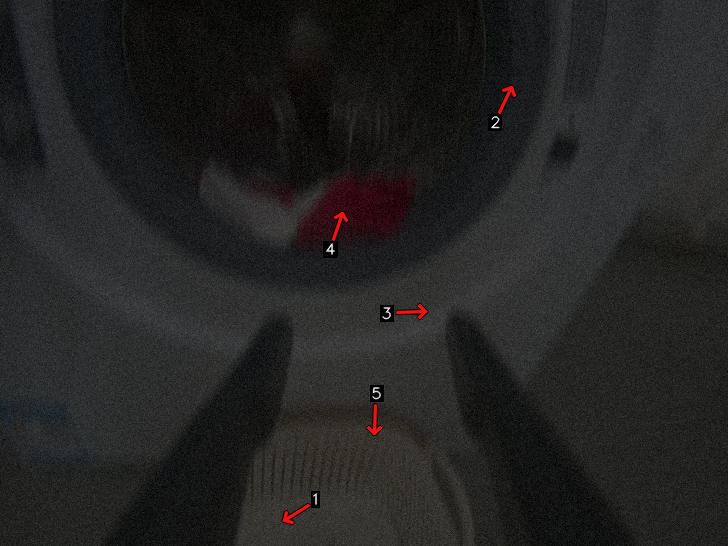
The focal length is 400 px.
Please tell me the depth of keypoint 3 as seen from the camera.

About 41.1 centimetres from the camera.

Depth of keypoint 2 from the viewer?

29.3 centimetres, roughly.

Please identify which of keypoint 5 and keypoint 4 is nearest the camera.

Keypoint 4 is nearer.

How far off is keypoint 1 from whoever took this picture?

Estimated at 47.7 centimetres.

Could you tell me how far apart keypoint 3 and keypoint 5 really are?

Best guess: 17.6 centimetres.

